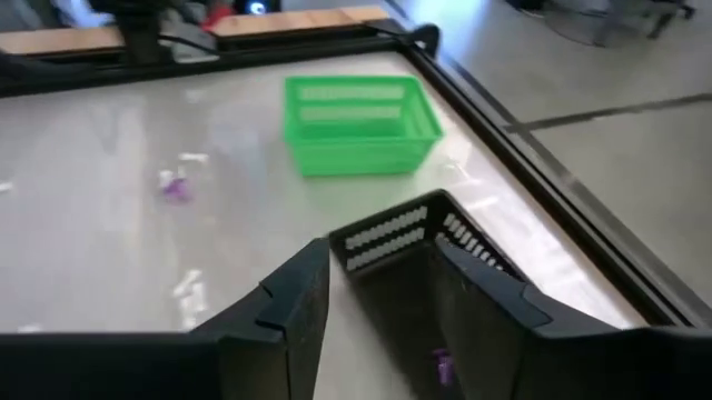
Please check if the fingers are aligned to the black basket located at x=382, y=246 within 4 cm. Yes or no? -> No.
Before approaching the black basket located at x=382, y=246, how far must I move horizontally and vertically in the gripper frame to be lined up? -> Right 12 mm; down 85 mm.
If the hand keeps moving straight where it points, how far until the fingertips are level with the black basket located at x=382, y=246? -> 166 mm.
